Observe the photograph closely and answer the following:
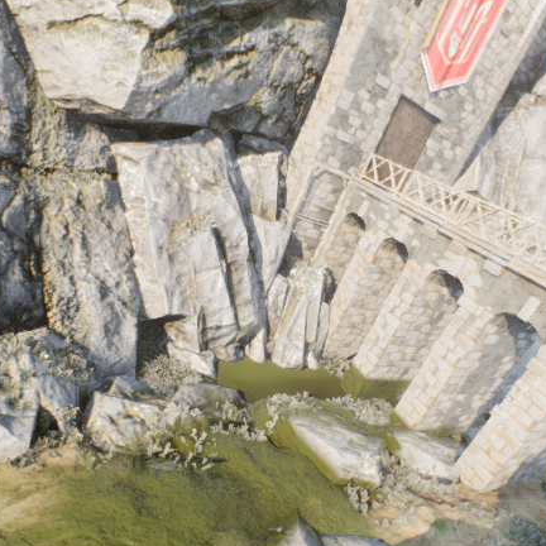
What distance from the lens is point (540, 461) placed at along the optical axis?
12922mm

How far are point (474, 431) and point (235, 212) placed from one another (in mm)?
13662

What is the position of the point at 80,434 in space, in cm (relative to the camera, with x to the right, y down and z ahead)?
(-489, 415, 1023)

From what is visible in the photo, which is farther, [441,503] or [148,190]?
[148,190]

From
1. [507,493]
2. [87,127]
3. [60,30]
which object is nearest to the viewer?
[507,493]

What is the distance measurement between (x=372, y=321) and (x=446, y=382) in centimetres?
640

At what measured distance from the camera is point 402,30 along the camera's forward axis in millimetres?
17490

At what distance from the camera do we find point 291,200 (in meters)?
19.4

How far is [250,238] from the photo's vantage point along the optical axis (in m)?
17.8

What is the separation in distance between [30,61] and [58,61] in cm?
84

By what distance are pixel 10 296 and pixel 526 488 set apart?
1761 centimetres

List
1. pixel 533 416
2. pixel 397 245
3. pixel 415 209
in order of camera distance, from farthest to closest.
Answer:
pixel 397 245 → pixel 415 209 → pixel 533 416

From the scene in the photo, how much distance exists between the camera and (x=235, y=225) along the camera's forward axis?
1628cm

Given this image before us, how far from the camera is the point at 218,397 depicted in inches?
539

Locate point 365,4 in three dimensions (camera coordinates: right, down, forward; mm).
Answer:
(3762, -10525, 17137)

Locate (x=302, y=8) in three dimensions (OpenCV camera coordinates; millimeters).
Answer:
(1275, -10518, 17527)

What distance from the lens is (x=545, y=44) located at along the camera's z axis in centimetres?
2470

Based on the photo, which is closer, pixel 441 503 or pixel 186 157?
pixel 441 503

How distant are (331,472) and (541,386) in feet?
21.5

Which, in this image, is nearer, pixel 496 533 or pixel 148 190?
pixel 496 533

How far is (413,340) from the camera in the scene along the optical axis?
1675 centimetres

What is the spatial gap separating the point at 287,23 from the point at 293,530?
1715 cm

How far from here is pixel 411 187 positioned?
21503 mm
